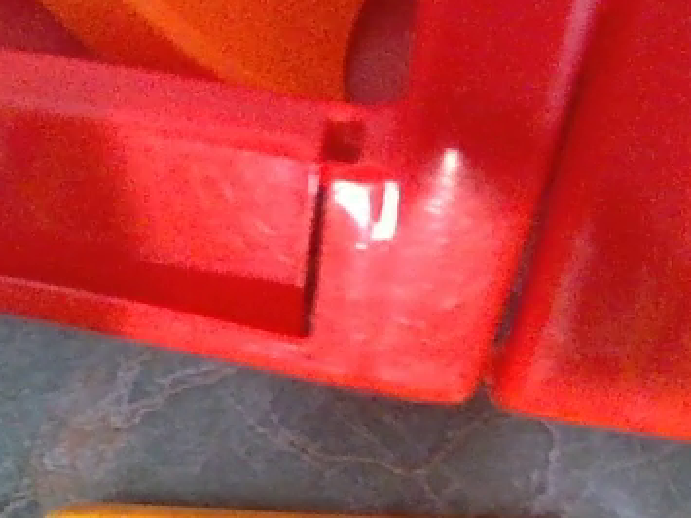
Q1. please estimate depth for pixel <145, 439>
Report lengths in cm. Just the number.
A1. 9.8

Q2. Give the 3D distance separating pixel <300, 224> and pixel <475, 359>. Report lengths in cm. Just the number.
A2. 1.8

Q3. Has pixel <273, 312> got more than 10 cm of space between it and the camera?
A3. No

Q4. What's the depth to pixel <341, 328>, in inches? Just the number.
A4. 2.5

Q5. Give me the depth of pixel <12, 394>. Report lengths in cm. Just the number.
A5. 10.0

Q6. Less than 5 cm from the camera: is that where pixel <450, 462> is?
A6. No

